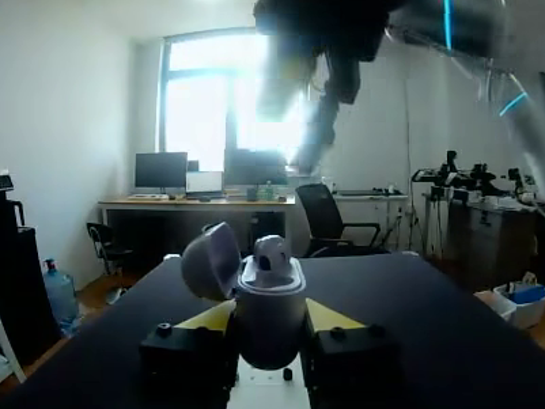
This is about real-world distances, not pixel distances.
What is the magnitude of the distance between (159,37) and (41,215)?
239.0cm

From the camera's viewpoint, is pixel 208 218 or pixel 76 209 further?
pixel 208 218

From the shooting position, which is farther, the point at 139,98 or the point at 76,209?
the point at 139,98

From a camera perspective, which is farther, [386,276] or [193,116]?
[193,116]

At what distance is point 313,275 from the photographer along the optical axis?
619mm

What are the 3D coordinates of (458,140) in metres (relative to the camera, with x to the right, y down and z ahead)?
(1.991, -0.661, 2.535)

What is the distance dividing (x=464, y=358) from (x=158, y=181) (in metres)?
2.806

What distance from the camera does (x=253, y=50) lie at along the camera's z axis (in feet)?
9.373

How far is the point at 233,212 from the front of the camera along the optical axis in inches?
97.52

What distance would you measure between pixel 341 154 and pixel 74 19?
2948mm

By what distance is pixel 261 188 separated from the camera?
2381 millimetres

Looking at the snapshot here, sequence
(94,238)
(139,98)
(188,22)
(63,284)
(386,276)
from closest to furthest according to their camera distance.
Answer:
(386,276), (63,284), (94,238), (188,22), (139,98)

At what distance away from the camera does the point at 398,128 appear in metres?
2.876

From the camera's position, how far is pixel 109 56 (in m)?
2.259

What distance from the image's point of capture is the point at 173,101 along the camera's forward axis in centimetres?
301.0

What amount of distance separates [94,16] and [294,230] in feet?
9.020

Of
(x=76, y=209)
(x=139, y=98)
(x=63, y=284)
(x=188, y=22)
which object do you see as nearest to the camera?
(x=63, y=284)

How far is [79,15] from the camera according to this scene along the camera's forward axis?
1.650 meters

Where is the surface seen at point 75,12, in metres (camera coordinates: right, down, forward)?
(-1.684, -1.619, 1.588)

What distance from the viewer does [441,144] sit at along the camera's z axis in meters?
2.638

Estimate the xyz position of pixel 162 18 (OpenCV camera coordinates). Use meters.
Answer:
(-1.136, -1.914, 2.340)

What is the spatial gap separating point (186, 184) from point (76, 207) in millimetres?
1047

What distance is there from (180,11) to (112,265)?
2.604 meters
